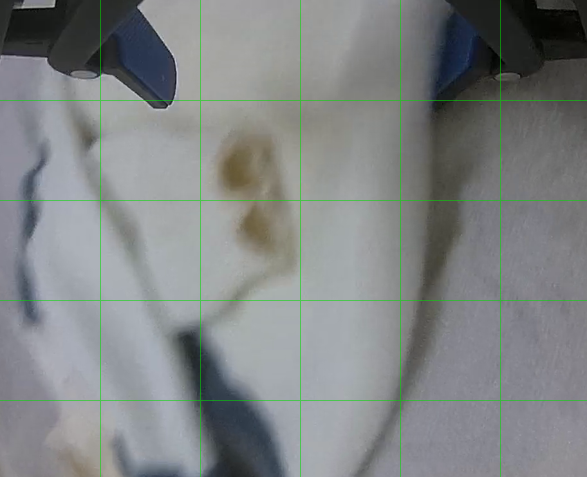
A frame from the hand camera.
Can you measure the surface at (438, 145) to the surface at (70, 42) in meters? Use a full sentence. Taking depth into account, the surface at (438, 145) and the surface at (70, 42) are 0.127 metres apart.
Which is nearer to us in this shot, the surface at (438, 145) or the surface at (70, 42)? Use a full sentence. The surface at (438, 145) and the surface at (70, 42) differ in depth, and the closer of them is the surface at (70, 42).
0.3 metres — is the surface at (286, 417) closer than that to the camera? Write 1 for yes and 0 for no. 1
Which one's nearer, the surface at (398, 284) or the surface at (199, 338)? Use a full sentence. Looking at the surface at (398, 284) and the surface at (199, 338), the camera sits closer to the surface at (398, 284).
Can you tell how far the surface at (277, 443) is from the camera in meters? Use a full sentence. The estimated depth of the surface at (277, 443) from the camera is 0.228 metres.
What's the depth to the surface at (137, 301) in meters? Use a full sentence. The depth of the surface at (137, 301) is 0.273 metres.
